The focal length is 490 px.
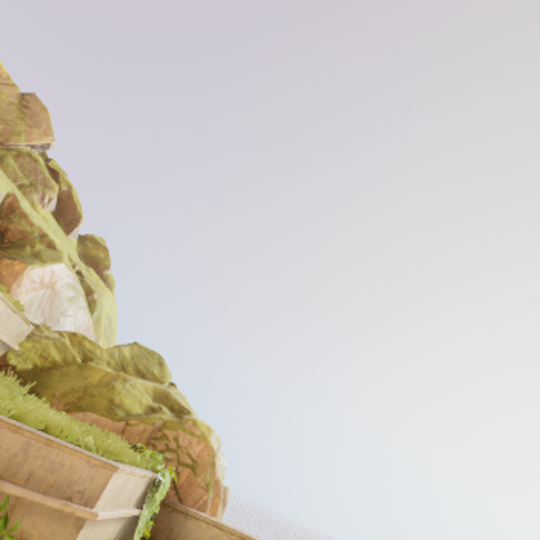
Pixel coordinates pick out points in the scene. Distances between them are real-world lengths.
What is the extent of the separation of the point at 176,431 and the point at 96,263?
11.5 metres

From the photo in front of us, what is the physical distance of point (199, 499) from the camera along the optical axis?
11.5m

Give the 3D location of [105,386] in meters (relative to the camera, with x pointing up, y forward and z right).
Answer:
(-2.42, 12.29, -3.48)

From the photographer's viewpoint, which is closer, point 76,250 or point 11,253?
point 11,253

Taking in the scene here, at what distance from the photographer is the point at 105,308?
20210mm

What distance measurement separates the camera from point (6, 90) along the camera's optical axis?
1860 centimetres

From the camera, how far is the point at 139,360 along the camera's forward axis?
16.7 metres

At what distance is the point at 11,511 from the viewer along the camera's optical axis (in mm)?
6752

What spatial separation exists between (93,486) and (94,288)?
1298 cm

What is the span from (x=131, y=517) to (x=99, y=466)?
9.34ft

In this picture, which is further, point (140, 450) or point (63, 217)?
point (63, 217)

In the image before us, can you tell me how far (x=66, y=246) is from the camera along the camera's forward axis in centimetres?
1952

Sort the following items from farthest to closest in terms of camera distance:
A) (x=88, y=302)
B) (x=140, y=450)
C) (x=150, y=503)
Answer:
(x=88, y=302)
(x=140, y=450)
(x=150, y=503)

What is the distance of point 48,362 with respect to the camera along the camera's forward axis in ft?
42.1

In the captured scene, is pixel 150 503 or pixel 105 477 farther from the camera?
pixel 150 503

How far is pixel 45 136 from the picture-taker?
63.7 ft

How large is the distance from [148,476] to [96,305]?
35.3 ft

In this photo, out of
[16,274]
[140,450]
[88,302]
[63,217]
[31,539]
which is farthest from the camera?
[63,217]

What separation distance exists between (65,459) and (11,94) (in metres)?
15.9

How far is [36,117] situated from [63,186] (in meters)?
2.86

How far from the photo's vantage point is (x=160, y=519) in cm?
1101

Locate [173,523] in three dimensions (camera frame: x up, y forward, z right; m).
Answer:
(-4.82, 11.03, -1.73)

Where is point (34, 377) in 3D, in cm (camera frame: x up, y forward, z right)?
(-216, 1230, -495)
